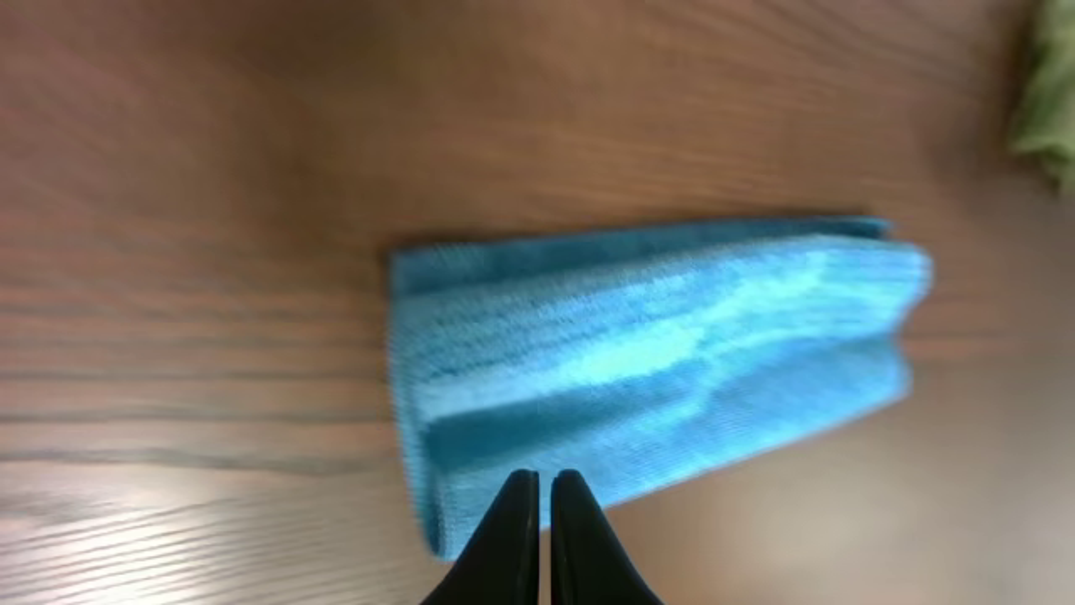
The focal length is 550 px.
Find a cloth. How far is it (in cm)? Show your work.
Pixel: (629, 355)
Edges: (651, 229), (673, 483)
Apparent span = √((673 − 651)² + (483 − 229)²) = 255 px
Physical span ≈ 11.8 cm
Distance from the camera = focal length × physical span ÷ apparent span = 550 × 11.8 ÷ 255 = 25.5 cm
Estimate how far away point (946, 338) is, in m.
0.39
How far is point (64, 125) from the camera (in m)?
0.16
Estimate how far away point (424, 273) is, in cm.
21.1
